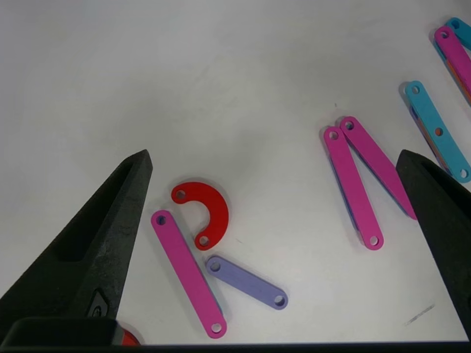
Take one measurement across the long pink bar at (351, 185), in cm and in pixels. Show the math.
Real size ≈ 13.0 cm
Edges: (329, 128), (376, 249)
Apparent size = sqrt((376 - 329)^2 + (249 - 128)^2) = 130 px
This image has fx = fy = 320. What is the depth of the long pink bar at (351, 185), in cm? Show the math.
Distance from the camera = focal length * real size / apparent size = 320 * 13.0 / 130 = 32.0 cm
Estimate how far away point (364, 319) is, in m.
0.316
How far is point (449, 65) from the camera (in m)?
0.344
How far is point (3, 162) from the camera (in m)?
0.305
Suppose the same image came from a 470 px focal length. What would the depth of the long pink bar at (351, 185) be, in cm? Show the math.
Distance from the camera = focal length * real size / apparent size = 470 * 13.0 / 130 = 47.0 cm
